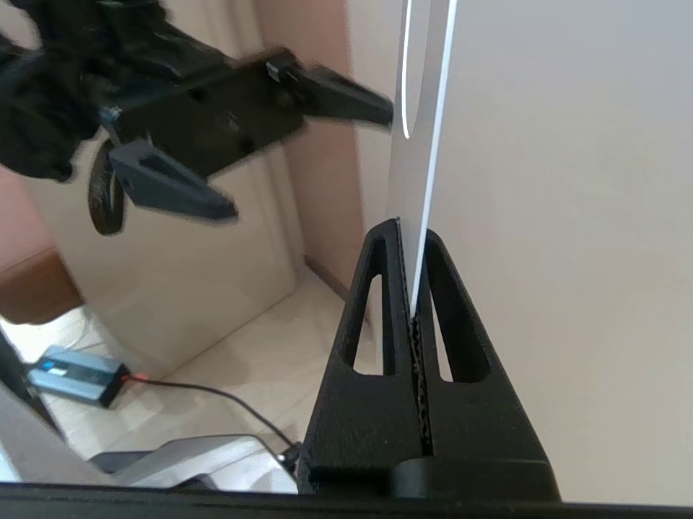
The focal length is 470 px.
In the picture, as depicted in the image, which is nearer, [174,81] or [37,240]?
[174,81]

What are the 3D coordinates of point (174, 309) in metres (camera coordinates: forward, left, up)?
(0.993, 0.373, -0.109)

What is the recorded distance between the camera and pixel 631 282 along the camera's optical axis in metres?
0.431

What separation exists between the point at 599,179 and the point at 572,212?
0.155 feet

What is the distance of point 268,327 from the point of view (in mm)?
1129

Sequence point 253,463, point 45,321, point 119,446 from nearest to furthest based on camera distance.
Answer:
point 253,463
point 45,321
point 119,446

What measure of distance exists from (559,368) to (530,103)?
0.355 metres

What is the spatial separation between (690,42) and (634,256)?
18.9cm

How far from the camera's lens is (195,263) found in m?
0.966

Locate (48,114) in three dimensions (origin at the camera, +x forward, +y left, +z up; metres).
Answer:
(0.267, 0.173, 0.084)

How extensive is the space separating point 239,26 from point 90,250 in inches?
18.27

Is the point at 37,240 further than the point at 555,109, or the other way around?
the point at 37,240

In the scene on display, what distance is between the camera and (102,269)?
836 mm

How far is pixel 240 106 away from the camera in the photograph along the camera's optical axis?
9.58 inches

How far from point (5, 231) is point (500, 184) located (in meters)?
0.835

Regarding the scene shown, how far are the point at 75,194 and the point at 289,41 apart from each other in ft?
1.385

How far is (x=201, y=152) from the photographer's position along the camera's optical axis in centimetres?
24.0

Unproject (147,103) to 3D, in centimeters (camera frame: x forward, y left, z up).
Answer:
(21.7, 9.4, 7.3)

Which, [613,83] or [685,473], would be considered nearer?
[613,83]

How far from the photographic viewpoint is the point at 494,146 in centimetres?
46.9

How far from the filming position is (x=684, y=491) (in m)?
0.535

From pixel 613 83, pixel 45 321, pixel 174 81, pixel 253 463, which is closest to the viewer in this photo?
pixel 174 81

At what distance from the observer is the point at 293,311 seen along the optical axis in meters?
1.143
